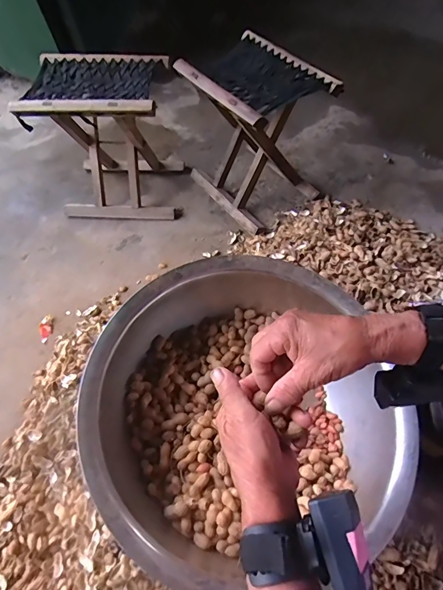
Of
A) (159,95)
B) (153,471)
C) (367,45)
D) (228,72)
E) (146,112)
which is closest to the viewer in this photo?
(153,471)

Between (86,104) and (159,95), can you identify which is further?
(159,95)

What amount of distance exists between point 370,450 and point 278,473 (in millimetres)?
331

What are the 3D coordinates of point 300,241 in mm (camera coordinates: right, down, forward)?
(180, -122, 843)

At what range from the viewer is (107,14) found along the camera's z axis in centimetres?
133.5

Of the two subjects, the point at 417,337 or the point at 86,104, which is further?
the point at 86,104

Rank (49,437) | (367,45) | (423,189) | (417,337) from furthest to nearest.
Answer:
(367,45), (423,189), (49,437), (417,337)

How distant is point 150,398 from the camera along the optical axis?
58.5 centimetres

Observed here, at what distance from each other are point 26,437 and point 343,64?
1.396 metres

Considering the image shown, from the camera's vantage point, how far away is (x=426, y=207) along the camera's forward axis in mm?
955

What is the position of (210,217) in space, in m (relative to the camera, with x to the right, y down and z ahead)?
(-0.029, -0.214, 1.027)

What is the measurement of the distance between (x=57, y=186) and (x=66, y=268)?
1.006ft

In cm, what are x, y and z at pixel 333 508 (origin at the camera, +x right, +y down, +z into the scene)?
(8.1, 15.5, 26.9)

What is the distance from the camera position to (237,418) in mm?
301

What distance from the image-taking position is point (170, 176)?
1.113 metres

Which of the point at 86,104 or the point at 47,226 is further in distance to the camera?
the point at 47,226

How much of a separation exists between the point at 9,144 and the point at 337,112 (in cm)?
105.8

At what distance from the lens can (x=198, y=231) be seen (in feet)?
3.293

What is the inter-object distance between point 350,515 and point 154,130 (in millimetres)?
1247

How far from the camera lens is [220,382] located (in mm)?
327

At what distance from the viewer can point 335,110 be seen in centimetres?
114.8

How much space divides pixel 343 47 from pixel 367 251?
0.764m

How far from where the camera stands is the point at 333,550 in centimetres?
26.0
